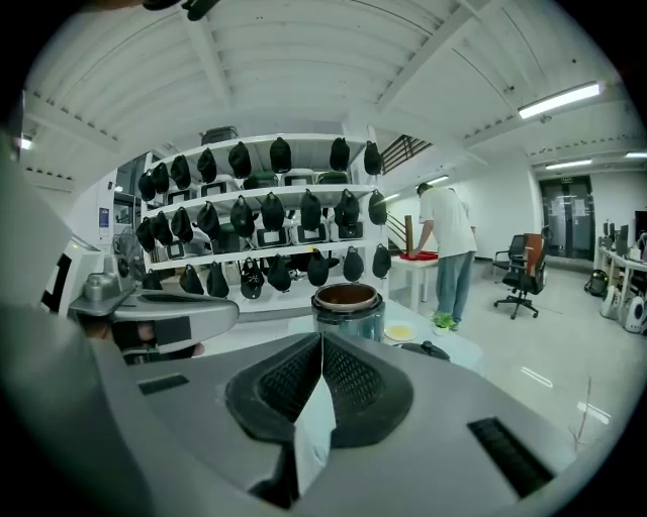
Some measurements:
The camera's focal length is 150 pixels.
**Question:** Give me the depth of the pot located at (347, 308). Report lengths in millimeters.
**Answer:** about 427mm

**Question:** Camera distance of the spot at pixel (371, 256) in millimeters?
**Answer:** about 1489mm

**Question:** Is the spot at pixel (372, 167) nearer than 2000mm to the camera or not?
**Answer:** yes

